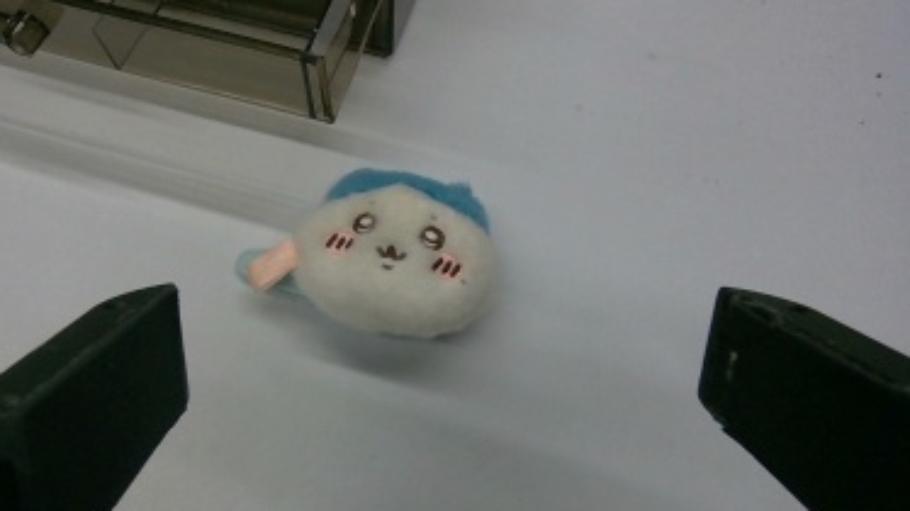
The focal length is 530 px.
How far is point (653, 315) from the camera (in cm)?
18.3
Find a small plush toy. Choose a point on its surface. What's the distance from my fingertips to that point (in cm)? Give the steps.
Where the fingertips would meet: pixel (435, 297), depth ≈ 11.2 cm
Small plush toy: pixel (385, 259), depth ≈ 15.2 cm
Forward = object depth - fingertip depth = 15.2 - 11.2 = 4.0 cm
Right of the fingertips ≈ -1.1 cm
Down from the fingertips ≈ -0.9 cm
Straight-line distance = √(forward² + right² + down²) = √(4.0² + (-1.1)² + (-0.9)²) = 4.2 cm
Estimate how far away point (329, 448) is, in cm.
16.0
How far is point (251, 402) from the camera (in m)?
0.165
